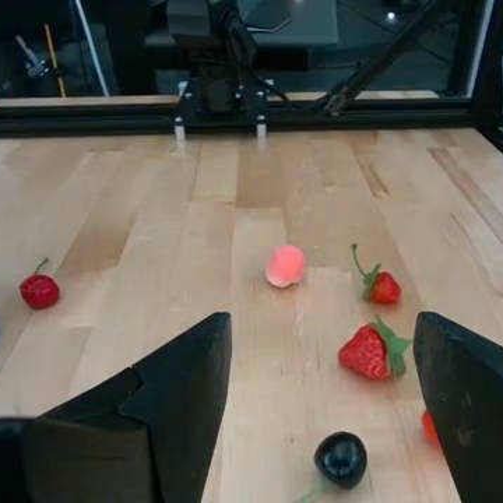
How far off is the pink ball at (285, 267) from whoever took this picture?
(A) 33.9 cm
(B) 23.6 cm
(A)
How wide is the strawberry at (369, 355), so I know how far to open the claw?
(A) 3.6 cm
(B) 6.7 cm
(A)
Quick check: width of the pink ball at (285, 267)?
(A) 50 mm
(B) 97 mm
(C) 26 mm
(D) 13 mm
(C)
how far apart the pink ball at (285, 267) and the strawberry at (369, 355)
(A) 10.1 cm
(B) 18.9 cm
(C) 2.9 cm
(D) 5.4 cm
(A)
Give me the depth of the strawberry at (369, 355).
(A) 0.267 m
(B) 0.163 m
(A)
